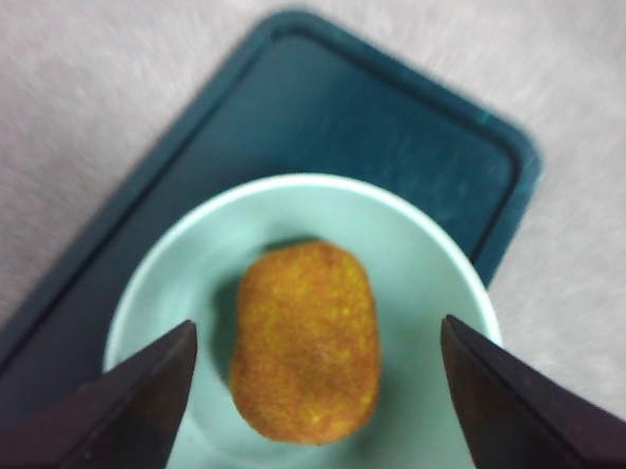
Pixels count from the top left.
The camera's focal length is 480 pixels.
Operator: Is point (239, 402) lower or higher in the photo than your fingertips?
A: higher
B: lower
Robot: B
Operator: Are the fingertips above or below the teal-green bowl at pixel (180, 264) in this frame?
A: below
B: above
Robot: A
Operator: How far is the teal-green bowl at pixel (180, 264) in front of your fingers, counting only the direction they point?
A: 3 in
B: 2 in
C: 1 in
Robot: B
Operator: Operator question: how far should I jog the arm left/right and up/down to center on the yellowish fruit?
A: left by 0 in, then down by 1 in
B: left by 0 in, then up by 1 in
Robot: A
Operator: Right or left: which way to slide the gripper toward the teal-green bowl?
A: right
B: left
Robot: B
